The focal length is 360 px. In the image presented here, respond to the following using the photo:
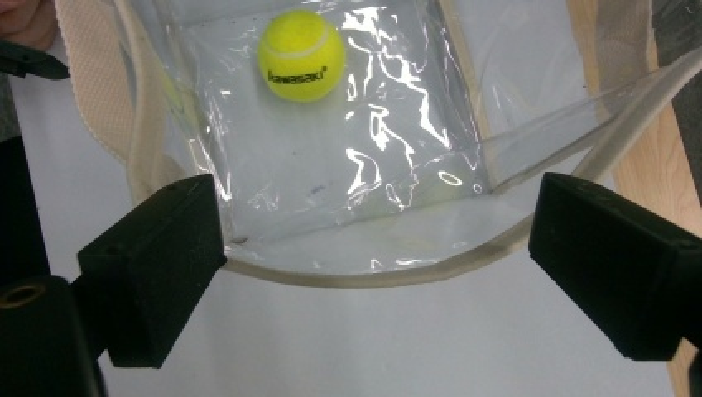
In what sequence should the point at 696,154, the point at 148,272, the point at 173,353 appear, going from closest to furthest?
the point at 148,272, the point at 173,353, the point at 696,154

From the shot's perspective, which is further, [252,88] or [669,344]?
[252,88]

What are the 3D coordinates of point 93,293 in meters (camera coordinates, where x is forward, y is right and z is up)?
(0.063, -0.045, -0.017)

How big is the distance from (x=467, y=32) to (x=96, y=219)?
0.359 m

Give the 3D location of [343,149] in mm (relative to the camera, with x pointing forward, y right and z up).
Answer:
(311, -5, 43)

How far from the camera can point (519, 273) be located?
31.8 cm

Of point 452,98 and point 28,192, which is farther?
point 28,192

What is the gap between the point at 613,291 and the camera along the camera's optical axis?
0.240 ft

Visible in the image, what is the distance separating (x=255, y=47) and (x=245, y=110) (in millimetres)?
57

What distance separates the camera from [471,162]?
318 mm

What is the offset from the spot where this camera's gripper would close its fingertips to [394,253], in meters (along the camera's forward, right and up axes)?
(0.197, 0.030, -0.039)

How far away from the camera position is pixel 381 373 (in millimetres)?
304

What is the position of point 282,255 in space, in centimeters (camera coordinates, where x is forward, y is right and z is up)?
(30.2, -5.6, -4.7)

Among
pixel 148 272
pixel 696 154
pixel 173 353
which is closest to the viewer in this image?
pixel 148 272

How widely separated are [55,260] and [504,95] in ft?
1.332

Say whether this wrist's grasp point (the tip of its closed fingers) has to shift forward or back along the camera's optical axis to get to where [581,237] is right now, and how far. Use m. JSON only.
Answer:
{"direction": "back", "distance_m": 0.032}

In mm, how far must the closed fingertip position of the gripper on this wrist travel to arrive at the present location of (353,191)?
198

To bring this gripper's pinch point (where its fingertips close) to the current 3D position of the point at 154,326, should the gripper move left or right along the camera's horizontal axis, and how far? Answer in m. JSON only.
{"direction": "left", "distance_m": 0.046}

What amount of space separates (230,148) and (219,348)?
167 mm

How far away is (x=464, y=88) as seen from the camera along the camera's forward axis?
321 mm

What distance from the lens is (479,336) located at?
1.024 feet

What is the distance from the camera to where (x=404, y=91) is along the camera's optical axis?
0.318m

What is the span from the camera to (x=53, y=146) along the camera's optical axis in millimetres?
295

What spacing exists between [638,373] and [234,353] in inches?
14.03

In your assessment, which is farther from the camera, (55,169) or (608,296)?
(55,169)

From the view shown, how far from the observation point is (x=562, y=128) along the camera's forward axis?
1.050 feet

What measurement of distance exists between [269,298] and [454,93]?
241mm
